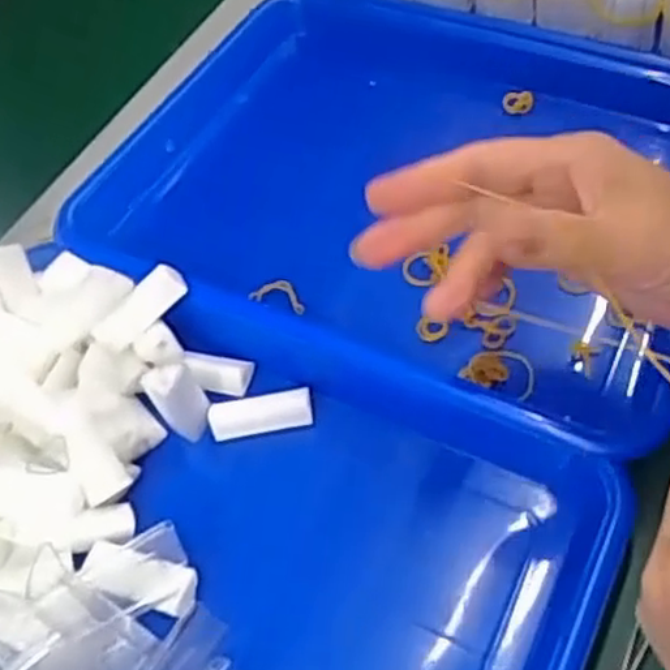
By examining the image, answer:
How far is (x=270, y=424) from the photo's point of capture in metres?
0.418

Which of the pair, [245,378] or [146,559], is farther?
[245,378]

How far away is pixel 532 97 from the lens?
511 mm

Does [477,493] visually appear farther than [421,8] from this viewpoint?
No

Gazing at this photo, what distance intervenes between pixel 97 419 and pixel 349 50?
296 mm

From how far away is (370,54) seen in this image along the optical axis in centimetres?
55.2

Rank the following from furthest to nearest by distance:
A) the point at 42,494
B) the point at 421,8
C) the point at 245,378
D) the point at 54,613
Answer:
the point at 421,8 → the point at 245,378 → the point at 42,494 → the point at 54,613

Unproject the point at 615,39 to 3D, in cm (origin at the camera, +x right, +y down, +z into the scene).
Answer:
(17.2, -18.1, 50.4)

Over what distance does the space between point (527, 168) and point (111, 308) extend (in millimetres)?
206

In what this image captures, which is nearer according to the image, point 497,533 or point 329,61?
point 497,533

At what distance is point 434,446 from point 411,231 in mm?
109

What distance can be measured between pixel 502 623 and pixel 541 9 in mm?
375

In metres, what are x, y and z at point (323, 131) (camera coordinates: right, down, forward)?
(-0.007, -0.134, 0.563)

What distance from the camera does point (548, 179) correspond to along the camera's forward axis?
326mm

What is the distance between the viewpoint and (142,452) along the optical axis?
0.424 metres

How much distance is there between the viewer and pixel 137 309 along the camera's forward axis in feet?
1.392

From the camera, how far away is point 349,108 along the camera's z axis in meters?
0.557

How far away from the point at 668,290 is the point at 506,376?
121 mm

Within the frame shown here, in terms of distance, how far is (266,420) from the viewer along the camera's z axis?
418 mm

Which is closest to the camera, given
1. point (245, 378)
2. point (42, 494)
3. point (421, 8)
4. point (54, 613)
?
point (54, 613)

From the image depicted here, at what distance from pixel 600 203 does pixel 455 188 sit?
0.057 m

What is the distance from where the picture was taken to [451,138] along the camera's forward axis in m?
0.545

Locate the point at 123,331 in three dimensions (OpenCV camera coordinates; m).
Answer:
(-0.098, -0.003, 0.426)
